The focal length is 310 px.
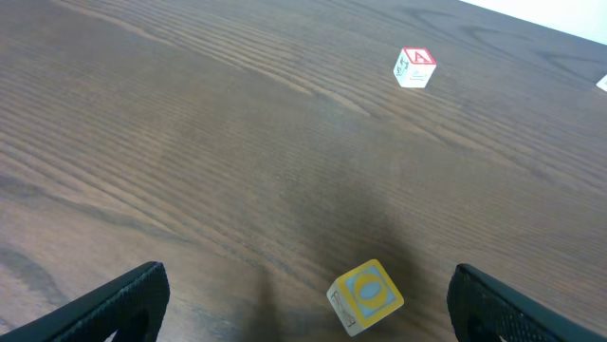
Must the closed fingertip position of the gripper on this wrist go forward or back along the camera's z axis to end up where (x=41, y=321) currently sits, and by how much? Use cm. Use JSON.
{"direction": "back", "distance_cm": 3.6}

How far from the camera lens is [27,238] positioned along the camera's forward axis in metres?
0.194

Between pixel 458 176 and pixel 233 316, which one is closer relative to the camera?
pixel 233 316

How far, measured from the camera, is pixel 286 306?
0.191 m

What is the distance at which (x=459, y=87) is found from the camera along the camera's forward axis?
0.353 m

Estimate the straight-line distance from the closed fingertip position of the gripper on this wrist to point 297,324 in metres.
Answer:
0.108

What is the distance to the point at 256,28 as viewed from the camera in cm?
36.9

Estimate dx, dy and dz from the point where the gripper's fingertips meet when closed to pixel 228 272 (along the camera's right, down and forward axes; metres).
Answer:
(-0.049, 0.031, 0.103)

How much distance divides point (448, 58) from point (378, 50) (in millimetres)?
92

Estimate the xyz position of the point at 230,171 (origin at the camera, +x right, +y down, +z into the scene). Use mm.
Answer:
(-59, 0, 244)

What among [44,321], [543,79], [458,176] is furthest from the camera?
[543,79]

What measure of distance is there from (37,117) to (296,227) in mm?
230

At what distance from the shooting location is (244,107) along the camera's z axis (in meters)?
0.287

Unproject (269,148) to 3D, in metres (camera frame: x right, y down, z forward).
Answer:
(-0.031, -0.020, 0.262)

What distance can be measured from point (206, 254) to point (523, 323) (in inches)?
7.07

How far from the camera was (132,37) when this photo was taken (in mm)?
327

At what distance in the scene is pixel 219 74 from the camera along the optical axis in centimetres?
31.0

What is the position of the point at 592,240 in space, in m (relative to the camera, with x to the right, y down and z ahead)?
(0.237, 0.057, 0.252)

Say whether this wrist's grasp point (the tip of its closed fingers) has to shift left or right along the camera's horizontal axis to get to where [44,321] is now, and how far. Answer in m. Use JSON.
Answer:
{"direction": "left", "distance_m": 0.050}

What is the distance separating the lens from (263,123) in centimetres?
27.9

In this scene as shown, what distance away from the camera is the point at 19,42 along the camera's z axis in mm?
299

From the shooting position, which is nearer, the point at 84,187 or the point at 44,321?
the point at 44,321

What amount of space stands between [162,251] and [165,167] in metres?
0.068

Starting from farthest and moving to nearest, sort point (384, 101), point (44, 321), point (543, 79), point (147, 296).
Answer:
point (543, 79) > point (384, 101) > point (147, 296) > point (44, 321)

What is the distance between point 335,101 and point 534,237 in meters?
0.208

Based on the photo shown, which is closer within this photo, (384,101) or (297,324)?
(297,324)

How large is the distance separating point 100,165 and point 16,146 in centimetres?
6.5
